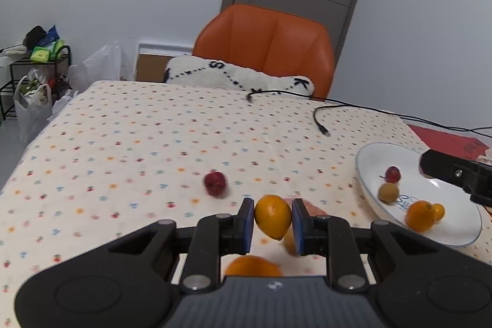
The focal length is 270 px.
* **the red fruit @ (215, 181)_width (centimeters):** 2
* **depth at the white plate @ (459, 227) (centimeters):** 27
